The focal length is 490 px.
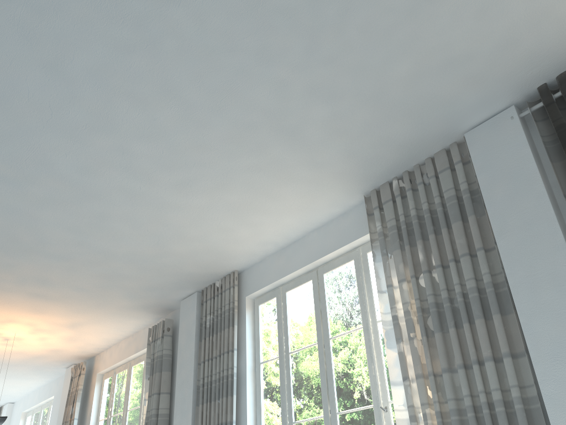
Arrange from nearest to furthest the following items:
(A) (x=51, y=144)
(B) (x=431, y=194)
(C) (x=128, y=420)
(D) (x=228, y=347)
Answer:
(A) (x=51, y=144)
(B) (x=431, y=194)
(D) (x=228, y=347)
(C) (x=128, y=420)

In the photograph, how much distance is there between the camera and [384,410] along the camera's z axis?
3.53 m

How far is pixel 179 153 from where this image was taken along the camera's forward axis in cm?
355

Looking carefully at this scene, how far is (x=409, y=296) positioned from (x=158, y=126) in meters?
2.10

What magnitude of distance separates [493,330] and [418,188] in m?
1.25

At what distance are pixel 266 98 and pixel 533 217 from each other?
1.78m

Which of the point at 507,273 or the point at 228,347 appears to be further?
the point at 228,347

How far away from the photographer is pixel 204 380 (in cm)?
515

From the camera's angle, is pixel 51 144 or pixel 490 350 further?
pixel 51 144

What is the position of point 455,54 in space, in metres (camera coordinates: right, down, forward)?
(1.01, -0.96, 2.87)

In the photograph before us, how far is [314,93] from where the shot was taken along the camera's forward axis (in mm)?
3096

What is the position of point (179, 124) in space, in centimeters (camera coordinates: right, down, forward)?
(-69, -63, 329)

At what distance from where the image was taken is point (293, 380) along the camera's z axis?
4421 millimetres

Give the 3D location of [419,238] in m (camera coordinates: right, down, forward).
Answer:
(0.99, 0.14, 3.57)

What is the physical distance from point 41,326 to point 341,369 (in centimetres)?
460

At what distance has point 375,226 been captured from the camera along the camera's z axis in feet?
13.2

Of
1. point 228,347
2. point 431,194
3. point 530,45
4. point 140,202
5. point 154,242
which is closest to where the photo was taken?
point 530,45

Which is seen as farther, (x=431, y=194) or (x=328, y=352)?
(x=328, y=352)

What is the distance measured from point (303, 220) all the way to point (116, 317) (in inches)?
133

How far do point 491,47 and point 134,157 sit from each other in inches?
97.0

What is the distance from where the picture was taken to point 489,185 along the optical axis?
3210 millimetres

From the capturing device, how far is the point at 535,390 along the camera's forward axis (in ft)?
8.83

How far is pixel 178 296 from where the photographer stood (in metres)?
5.95
